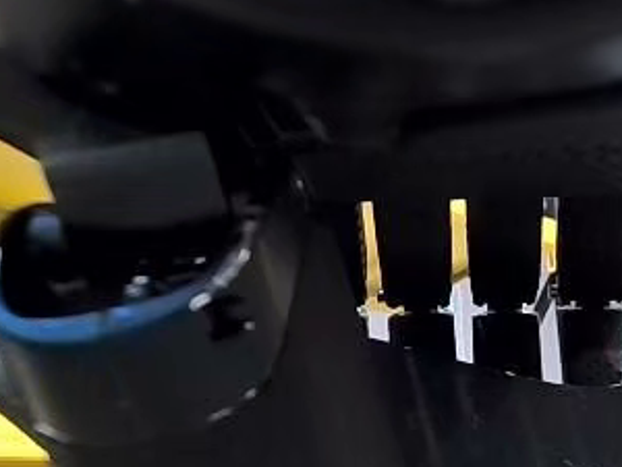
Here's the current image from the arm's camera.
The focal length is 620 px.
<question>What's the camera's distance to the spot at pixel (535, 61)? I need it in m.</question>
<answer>The spot at pixel (535, 61) sits about 0.054 metres away.</answer>
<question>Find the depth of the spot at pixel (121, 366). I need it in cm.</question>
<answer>The depth is 5.7 centimetres.</answer>
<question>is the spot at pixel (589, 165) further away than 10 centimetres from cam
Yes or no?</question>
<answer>No.</answer>
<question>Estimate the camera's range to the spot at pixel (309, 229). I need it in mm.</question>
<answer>Close to 66 millimetres.</answer>
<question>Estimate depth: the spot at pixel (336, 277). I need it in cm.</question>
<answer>The camera is 6.8 centimetres from the spot at pixel (336, 277).</answer>
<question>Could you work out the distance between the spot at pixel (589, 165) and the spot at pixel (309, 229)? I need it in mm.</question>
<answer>35 millimetres</answer>
